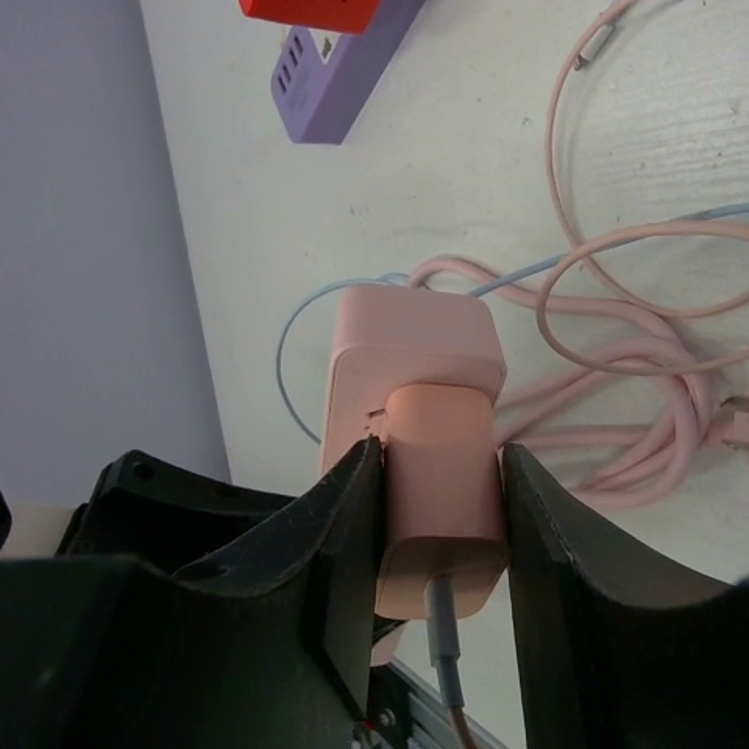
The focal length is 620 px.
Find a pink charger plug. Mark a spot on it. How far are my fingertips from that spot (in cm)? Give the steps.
Where the fingertips would meet: pixel (445, 458), depth ≈ 14.9 cm
Pink charger plug: pixel (418, 370), depth ≈ 14.9 cm
Forward = object depth − fingertip depth = 14.9 − 14.9 = 0.0 cm
Right of the fingertips ≈ -0.6 cm
Down from the fingertips ≈ -2.1 cm
Total distance = √(forward² + right² + down²) = √(0.0² + (-0.6)² + (-2.1)²) = 2.2 cm
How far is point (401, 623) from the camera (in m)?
0.227
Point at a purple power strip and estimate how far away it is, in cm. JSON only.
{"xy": [322, 81], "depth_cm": 33.4}
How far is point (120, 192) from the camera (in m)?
0.654
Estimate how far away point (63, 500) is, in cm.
65.4
